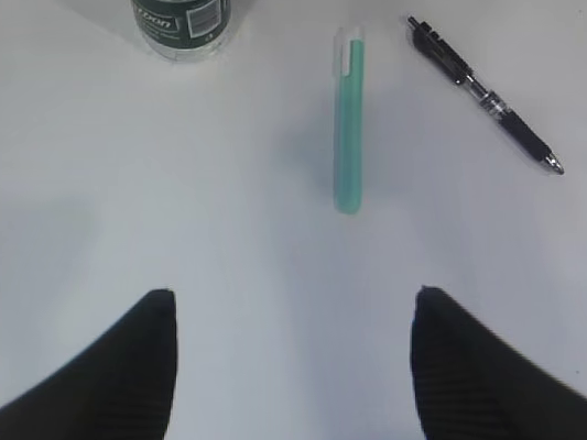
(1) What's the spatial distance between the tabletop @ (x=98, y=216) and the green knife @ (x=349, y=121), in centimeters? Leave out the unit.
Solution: 17.0
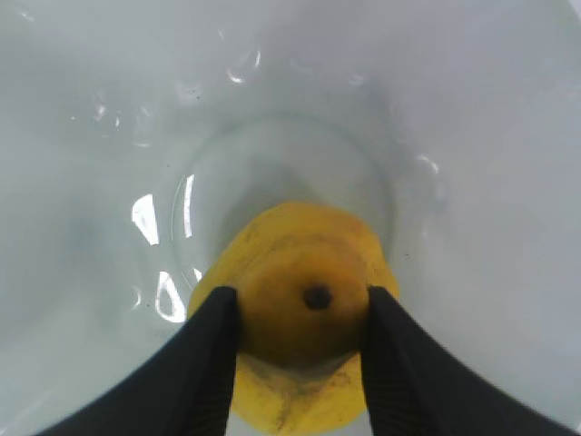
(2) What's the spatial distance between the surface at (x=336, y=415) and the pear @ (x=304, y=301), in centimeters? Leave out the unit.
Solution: 4.7
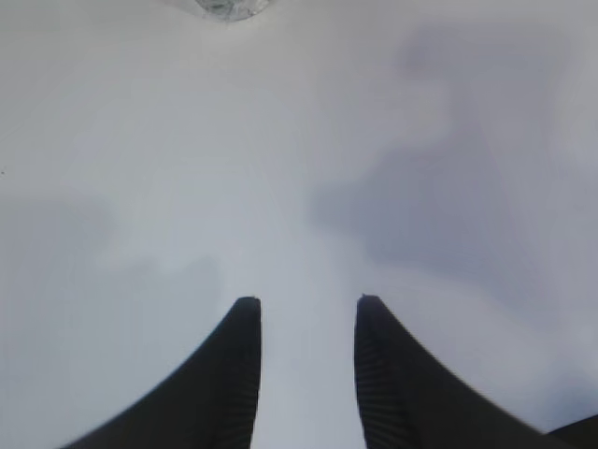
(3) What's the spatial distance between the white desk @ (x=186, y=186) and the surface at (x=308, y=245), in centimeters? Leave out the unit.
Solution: 8.2
